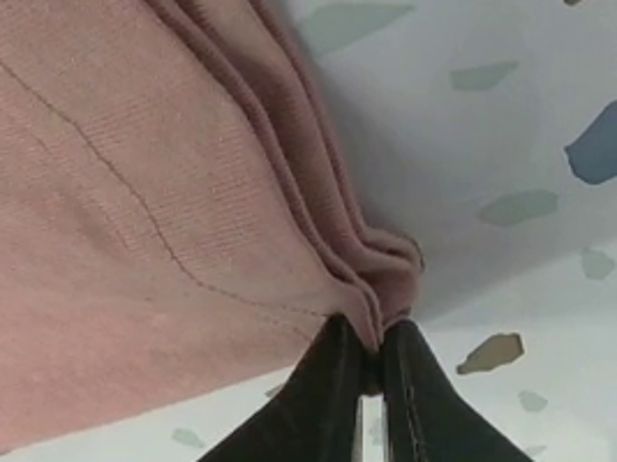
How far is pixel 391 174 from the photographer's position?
0.127 metres

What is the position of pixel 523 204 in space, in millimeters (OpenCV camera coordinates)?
(31, -4, 130)

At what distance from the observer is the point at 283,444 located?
0.092 m

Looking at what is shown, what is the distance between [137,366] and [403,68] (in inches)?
3.02

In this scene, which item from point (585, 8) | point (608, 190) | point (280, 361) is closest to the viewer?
point (585, 8)

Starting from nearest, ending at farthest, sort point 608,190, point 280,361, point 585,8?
point 585,8 < point 608,190 < point 280,361

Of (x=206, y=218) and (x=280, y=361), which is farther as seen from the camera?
(x=280, y=361)

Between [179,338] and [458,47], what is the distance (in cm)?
7.1

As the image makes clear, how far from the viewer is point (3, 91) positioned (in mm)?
112

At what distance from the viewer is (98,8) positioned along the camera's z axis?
103 millimetres

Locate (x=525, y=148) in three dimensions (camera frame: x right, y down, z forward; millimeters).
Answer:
(29, -11, 122)

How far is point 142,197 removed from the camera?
0.123m

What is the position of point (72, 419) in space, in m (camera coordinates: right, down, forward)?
(-0.044, 0.035, 0.175)

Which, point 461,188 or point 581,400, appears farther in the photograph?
point 581,400

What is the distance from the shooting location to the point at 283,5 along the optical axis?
0.347 ft

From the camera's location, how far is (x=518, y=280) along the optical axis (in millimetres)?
144

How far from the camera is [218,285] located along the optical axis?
13.6 centimetres

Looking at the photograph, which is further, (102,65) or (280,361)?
(280,361)

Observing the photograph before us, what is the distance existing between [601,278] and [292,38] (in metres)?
0.067

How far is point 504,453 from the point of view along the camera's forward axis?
8.8 centimetres

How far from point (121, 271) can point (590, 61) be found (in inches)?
2.83

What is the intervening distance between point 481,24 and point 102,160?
5.1cm

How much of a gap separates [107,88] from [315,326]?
5.5 cm
